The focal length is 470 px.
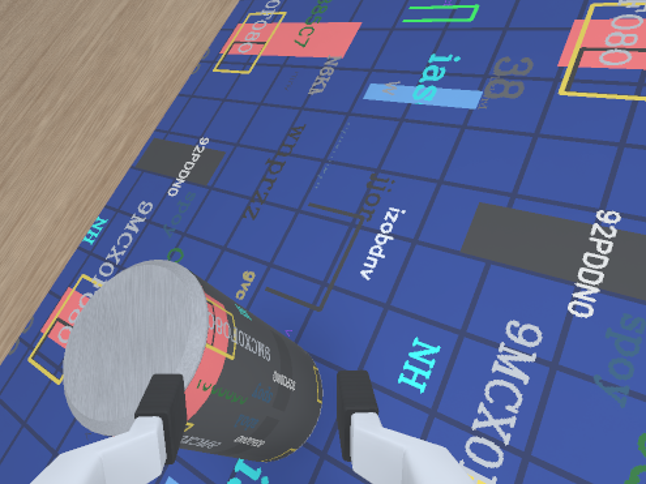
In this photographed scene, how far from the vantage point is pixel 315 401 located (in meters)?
0.247

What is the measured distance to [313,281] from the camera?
0.970ft

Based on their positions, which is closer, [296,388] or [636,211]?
[296,388]

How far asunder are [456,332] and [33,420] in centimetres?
29.5

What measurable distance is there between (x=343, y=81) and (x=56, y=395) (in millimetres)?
315

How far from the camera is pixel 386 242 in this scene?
0.290m

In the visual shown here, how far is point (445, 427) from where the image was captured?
234mm

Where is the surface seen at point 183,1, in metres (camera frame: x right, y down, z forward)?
(-0.644, -1.109, 2.110)

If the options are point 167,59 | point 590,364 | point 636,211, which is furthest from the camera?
point 167,59

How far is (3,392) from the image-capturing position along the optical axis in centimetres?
34.9

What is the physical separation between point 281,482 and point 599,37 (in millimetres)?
321

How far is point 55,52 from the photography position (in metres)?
2.386

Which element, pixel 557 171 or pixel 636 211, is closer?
pixel 636 211

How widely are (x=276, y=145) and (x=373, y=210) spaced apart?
10.5 cm

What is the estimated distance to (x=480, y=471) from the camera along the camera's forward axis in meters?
0.221

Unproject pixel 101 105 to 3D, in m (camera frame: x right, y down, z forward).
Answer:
(-0.960, -0.594, 1.969)

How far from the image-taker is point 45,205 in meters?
1.784
